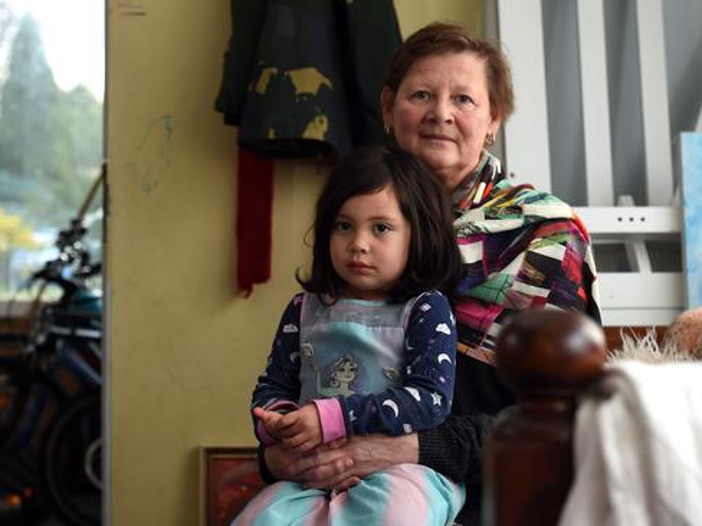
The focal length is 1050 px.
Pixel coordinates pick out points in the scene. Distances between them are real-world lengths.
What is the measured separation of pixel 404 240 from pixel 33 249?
3.55 meters

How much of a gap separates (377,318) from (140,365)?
4.80 ft

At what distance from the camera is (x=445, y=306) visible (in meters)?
1.56

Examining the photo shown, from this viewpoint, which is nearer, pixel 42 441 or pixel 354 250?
pixel 354 250

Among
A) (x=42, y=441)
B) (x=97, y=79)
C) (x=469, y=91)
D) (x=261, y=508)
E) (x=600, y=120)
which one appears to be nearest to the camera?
(x=261, y=508)

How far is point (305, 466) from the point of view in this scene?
148 centimetres

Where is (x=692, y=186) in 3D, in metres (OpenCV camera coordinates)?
(0.80, -0.18, 2.45)

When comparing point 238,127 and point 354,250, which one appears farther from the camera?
point 238,127

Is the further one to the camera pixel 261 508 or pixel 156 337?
pixel 156 337

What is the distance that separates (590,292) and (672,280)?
78cm

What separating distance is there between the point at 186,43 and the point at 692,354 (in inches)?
69.6

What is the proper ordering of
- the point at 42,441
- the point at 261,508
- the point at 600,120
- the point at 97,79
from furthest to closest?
the point at 97,79
the point at 42,441
the point at 600,120
the point at 261,508

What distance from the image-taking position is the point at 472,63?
1902 millimetres

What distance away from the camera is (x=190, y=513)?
289cm

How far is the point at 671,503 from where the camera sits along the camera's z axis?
2.44 feet

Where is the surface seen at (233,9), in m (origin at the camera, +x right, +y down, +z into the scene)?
(-0.30, -0.66, 2.72)

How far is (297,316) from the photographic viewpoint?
1.64 metres

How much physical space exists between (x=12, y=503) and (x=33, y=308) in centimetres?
78

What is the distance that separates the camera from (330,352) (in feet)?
5.08

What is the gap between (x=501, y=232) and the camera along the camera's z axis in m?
1.77

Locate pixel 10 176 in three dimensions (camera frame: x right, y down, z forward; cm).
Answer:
(-154, -39, 479)

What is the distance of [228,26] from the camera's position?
285 centimetres

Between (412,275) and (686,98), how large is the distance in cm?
150
